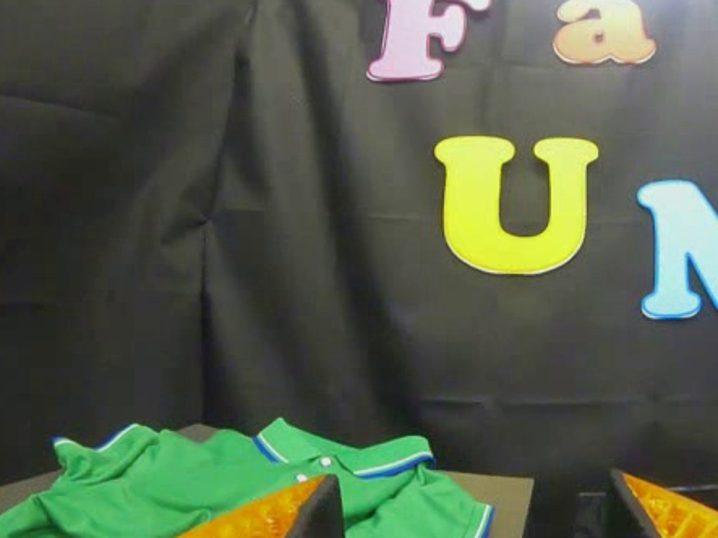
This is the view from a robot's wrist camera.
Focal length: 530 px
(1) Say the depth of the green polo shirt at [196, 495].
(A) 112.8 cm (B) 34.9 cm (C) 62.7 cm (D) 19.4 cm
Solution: B
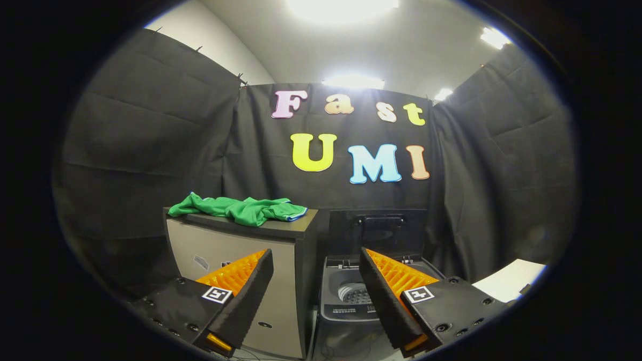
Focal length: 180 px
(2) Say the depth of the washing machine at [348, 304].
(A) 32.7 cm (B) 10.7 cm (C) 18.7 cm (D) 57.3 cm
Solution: A
